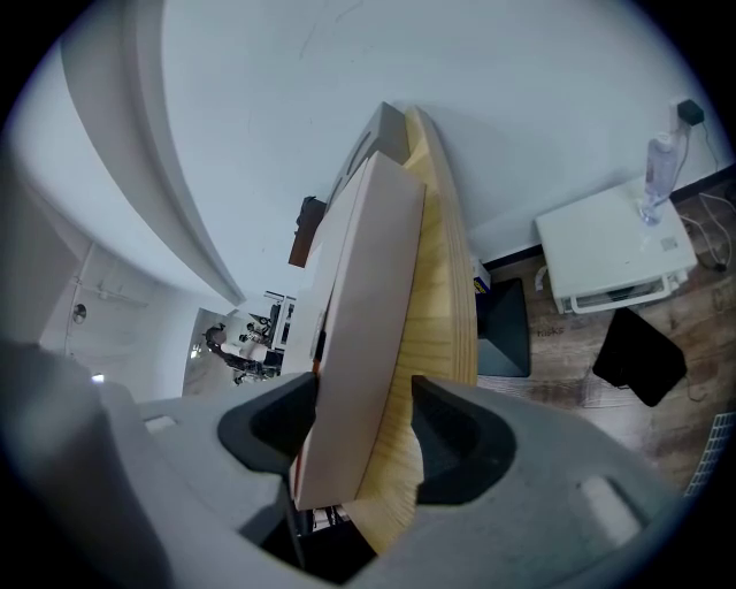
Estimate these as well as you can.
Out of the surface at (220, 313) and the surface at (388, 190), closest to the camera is the surface at (388, 190).
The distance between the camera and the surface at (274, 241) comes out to 0.78 m.
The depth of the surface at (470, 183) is 0.35 m.
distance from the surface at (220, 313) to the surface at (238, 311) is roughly 0.39 m
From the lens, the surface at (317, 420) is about 0.09 m away.
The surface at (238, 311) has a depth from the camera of 3.01 m.
